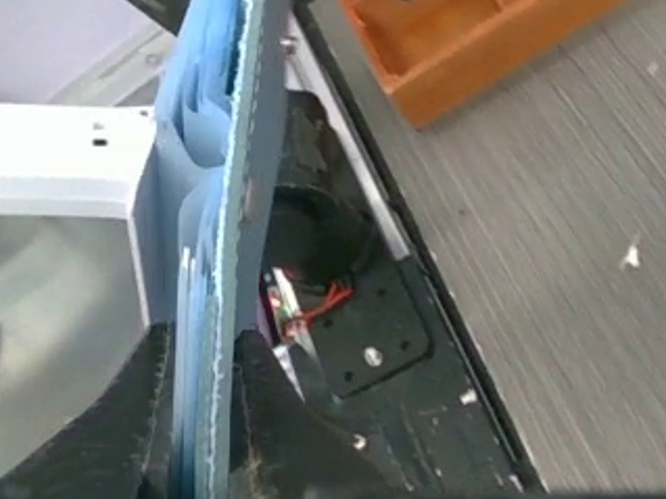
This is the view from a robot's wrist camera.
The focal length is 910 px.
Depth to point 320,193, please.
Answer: roughly 49.5 cm
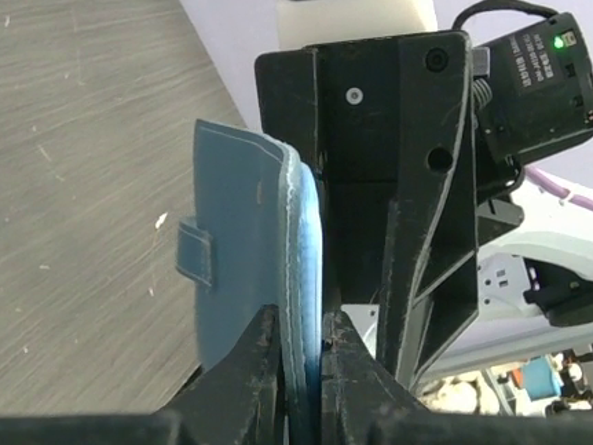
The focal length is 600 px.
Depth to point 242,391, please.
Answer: roughly 8.7 cm
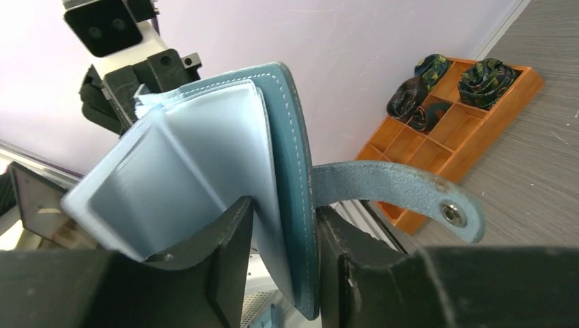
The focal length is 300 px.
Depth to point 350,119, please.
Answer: roughly 73.6 cm
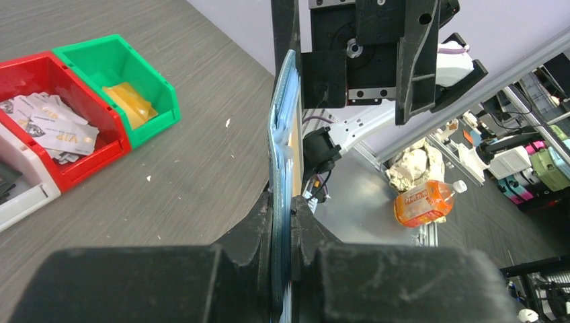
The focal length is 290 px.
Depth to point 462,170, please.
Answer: roughly 133.3 cm
